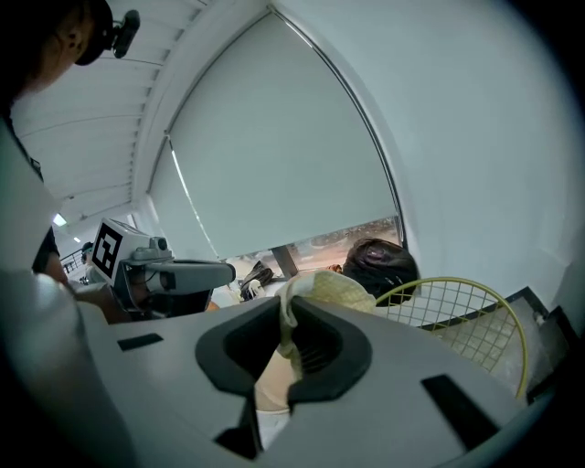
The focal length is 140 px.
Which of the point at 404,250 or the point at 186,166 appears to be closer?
the point at 404,250

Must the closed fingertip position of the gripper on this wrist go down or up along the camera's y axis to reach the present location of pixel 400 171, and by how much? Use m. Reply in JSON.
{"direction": "up", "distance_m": 0.291}

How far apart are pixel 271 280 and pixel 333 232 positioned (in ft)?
2.663

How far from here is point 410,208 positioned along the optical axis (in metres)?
0.484

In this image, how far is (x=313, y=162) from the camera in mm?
728

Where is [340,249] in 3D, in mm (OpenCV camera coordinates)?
(434, 169, 1180)

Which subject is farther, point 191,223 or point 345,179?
point 191,223

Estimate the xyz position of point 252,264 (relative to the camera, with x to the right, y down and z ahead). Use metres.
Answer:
(-0.527, 0.478, 1.850)

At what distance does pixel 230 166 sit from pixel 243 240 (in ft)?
2.062

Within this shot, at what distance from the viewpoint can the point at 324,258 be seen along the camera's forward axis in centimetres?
125.7

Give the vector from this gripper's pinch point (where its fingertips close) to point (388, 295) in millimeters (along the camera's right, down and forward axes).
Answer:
(313, 153, 254)

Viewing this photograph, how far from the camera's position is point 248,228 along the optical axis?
1119 mm

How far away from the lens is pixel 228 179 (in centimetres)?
103.2

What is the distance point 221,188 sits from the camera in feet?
3.606

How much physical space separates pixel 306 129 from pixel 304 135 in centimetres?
3.7

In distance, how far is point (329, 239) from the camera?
120.8cm

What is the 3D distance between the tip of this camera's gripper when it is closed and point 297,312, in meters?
0.019

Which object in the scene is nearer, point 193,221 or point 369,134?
point 369,134

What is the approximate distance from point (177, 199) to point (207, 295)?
6.620 feet

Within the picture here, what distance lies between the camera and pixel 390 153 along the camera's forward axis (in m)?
0.487

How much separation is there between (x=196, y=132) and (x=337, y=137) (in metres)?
1.290

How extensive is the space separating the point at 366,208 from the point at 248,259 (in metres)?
1.706

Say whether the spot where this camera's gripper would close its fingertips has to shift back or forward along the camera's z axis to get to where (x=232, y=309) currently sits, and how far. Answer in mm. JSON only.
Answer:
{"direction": "back", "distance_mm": 26}

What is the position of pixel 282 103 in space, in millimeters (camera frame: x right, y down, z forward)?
(-48, -748, 659)

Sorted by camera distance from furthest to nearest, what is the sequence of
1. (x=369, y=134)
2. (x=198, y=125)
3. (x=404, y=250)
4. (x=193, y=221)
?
(x=193, y=221)
(x=198, y=125)
(x=404, y=250)
(x=369, y=134)

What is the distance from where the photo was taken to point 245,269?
1752 mm

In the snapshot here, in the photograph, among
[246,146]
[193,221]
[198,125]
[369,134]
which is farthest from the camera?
[193,221]
